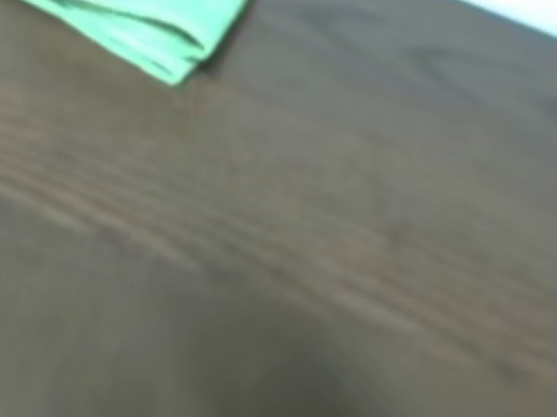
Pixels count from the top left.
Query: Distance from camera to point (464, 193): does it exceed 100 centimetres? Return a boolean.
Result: false
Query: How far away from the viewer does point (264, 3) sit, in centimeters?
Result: about 54 centimetres
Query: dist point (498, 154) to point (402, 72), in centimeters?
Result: about 9 centimetres
